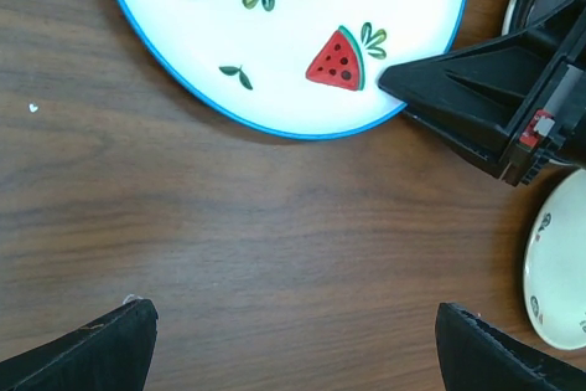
Query: Is the fruit-motif plate at pixel column 279, row 24 within 0.8cm of the gripper's line of approach? Yes or no?
Result: No.
Query: Forward gap along the gripper's pointing direction between gripper tips and the fruit-motif plate at pixel column 279, row 24, in centimetres?
Result: 16.5
